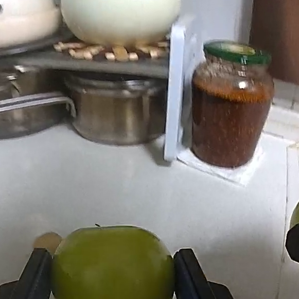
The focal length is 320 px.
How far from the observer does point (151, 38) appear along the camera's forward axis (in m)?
0.381

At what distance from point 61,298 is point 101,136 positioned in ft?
1.105

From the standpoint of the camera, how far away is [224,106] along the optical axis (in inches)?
13.72

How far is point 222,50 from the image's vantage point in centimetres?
33.7

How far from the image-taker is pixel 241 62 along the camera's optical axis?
0.325 m

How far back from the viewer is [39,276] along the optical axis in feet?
0.295

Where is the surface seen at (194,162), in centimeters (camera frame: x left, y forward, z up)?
(-5.7, 39.4, -1.6)

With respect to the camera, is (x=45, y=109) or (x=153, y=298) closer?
(x=153, y=298)

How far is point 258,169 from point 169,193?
5.32 inches

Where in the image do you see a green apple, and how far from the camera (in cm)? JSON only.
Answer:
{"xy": [112, 282], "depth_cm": 9.3}

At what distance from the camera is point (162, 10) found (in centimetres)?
36.1

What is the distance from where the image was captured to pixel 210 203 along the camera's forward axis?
1.105ft

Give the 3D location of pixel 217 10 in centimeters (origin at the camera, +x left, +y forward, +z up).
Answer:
(-10.8, 44.7, 21.2)

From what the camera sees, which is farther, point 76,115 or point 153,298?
point 76,115

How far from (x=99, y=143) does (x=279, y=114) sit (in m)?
0.285

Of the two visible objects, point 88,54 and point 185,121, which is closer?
point 88,54

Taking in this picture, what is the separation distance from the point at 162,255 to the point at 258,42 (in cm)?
39.8

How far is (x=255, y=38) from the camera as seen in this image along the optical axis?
41.7 cm
